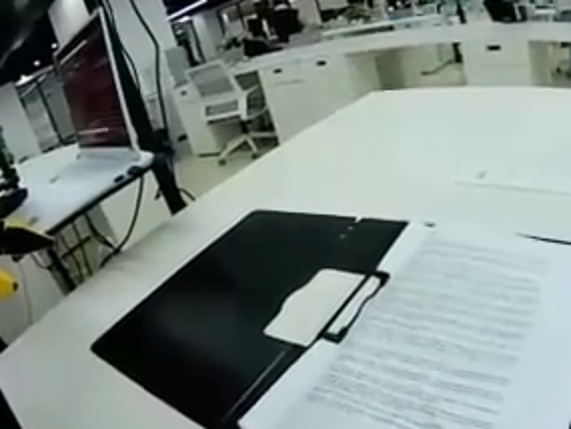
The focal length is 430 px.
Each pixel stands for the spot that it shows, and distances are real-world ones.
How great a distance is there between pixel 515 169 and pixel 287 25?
4.828 m

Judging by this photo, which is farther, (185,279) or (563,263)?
(185,279)

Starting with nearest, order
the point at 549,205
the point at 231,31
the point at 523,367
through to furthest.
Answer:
the point at 523,367 → the point at 549,205 → the point at 231,31

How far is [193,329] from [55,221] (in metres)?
0.288

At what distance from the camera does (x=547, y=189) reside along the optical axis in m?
0.469

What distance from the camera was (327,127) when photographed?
0.984m

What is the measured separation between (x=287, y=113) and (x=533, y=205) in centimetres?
268.1

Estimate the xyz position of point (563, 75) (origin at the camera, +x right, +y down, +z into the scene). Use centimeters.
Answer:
(291.6, -160.3, 364.1)

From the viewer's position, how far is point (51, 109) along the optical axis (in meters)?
4.739

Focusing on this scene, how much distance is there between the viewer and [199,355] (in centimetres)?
38.1

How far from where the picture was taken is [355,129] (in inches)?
35.49

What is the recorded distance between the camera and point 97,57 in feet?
1.927

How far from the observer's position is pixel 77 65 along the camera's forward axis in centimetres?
67.0

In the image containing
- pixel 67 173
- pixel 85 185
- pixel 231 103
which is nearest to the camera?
pixel 85 185

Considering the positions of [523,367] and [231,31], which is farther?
[231,31]

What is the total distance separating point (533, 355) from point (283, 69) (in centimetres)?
287.4

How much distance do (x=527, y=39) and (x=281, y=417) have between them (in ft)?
7.769

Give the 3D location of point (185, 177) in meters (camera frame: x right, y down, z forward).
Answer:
(-0.866, -0.336, 3.618)

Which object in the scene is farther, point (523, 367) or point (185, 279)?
point (185, 279)

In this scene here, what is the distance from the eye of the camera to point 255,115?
3.357 meters

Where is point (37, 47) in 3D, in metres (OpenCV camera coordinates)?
(-3.271, -2.367, 4.665)

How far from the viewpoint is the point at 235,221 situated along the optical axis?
63.8 cm

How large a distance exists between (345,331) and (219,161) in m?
3.425
